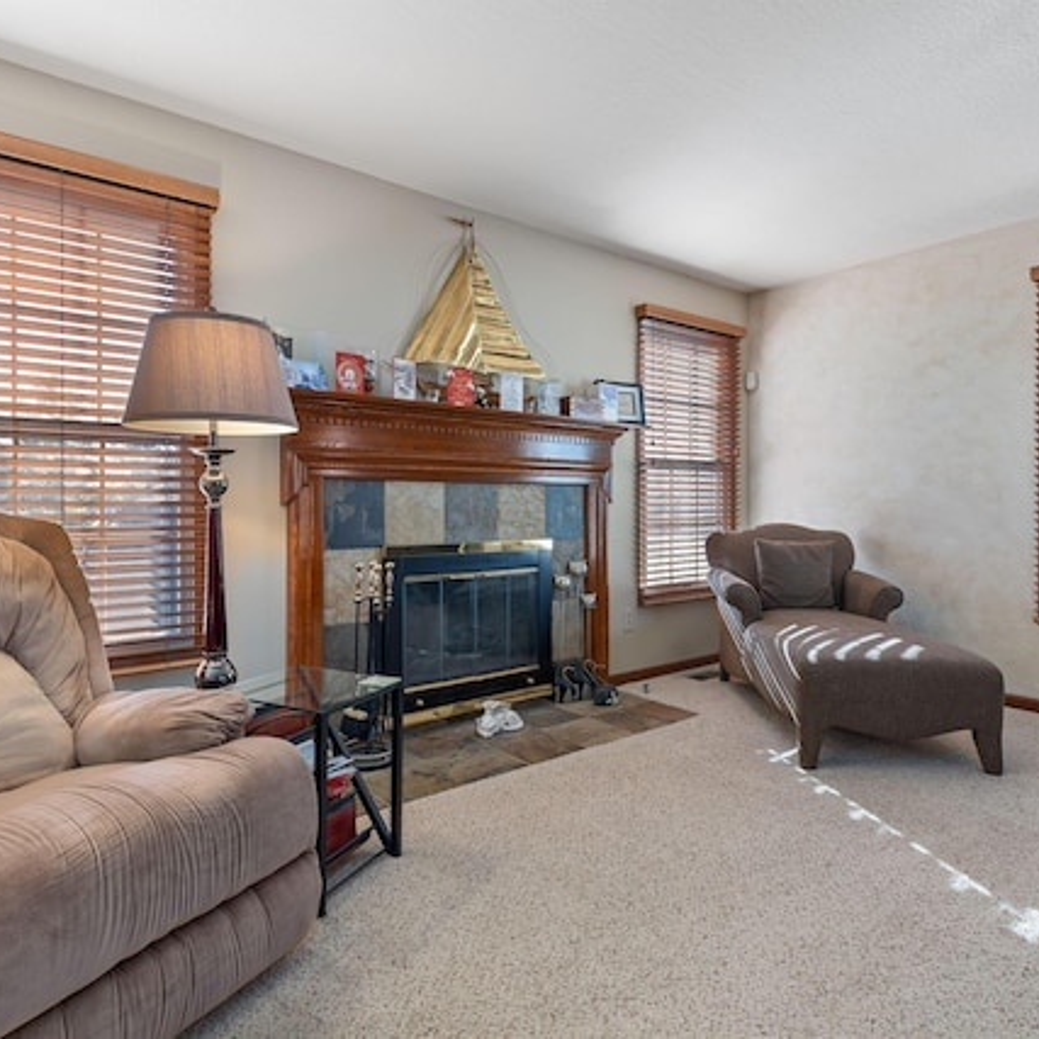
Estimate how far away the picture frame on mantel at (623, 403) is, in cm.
427.0
